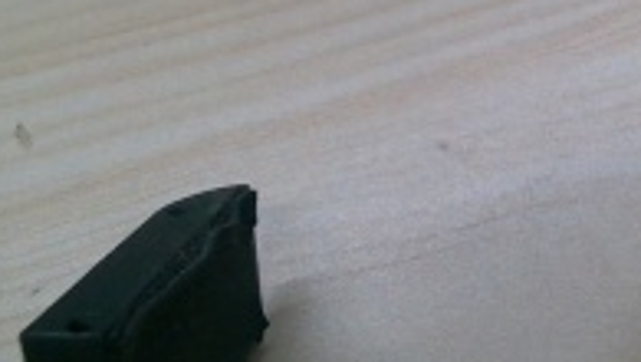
what is distance of the surface at (451,245) to the camera
Give it in centimeters. Reply in plain English.
Answer:
10.9 centimeters, roughly.
Find the depth of the surface at (455,106). Give it in centimeters. Reply in plain English.
Answer:
Its depth is about 12.2 centimeters.
distance camera the surface at (235,162)
Give it in centimeters. Reply in plain English.
Answer:
About 12.4 centimeters.
The surface at (123,248) and the surface at (392,90): which is further from the camera? Reply in plain English.
Answer:
The surface at (392,90), I'd say.
Compute the depth of the surface at (399,215) in camera coordinates. Give it in centimeters. Reply in plain English.
Answer:
Estimated at 11.4 centimeters.
Distance from the surface at (596,199) to the surface at (392,90)? Give it in centimeters. Reply in plain English.
Answer:
Roughly 4.0 centimeters.
What's the camera depth reading for the surface at (596,199)? Give it in centimeters. Reply in plain English.
Answer:
The surface at (596,199) sits about 10.8 centimeters away.
